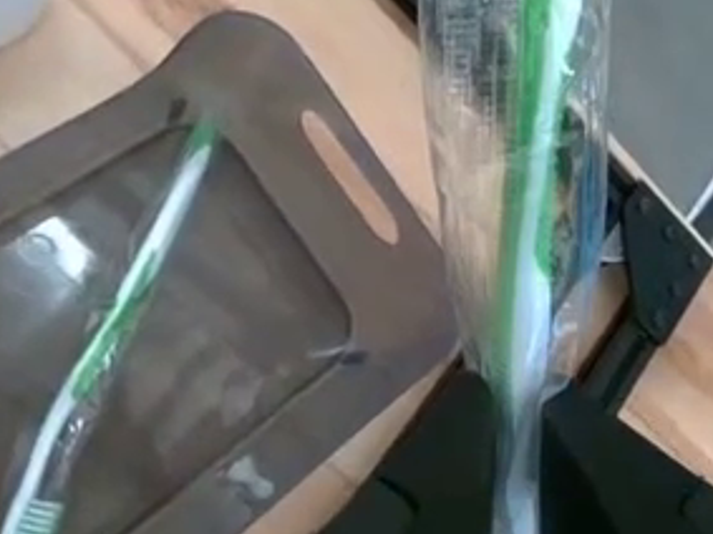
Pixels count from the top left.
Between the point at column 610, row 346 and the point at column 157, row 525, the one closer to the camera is the point at column 157, row 525.
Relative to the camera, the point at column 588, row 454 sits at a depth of 3.1 inches.
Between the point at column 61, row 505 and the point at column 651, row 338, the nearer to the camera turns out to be the point at column 61, row 505.
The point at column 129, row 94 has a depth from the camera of 13.5 inches.
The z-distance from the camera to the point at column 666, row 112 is 63.3 inches.
